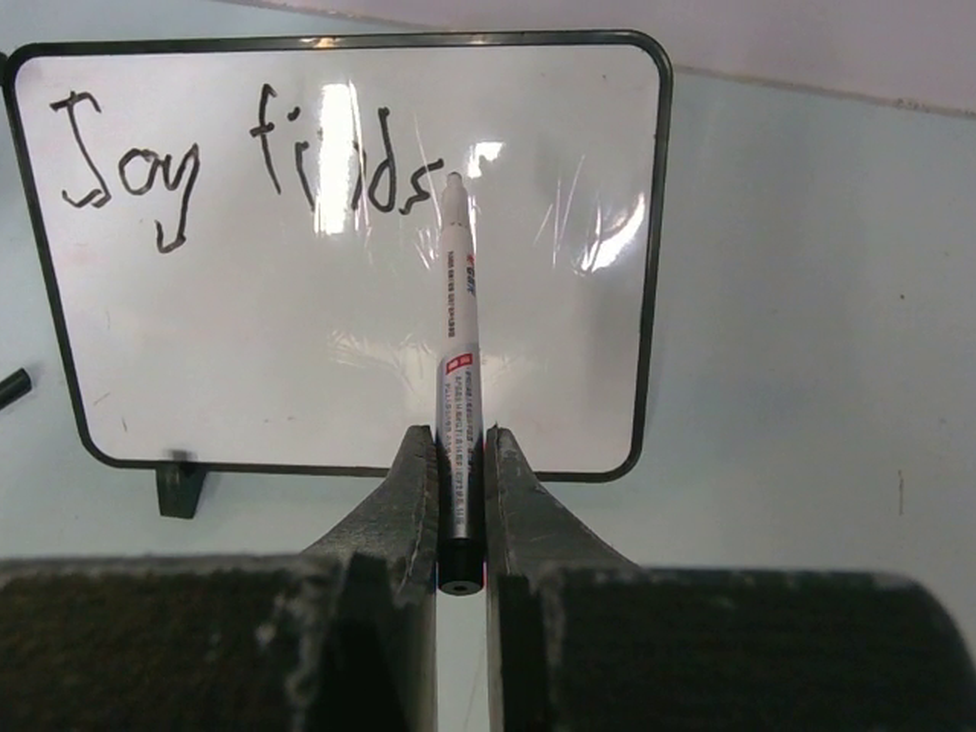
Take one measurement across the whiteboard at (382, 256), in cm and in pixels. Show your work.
Real size ~ 29.6 cm
Opposite edges: (41, 256), (656, 256)
Size in the image = 656 - 41 = 615 px
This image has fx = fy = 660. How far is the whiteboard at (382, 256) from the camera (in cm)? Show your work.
Depth = focal length * real size / size in the image = 660 * 29.6 / 615 = 31.8 cm
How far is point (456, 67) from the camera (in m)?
0.283
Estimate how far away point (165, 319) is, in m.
0.325
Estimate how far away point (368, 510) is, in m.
0.094
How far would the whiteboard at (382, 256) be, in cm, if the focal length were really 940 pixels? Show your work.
Depth = focal length * real size / size in the image = 940 * 29.6 / 615 = 45.2 cm
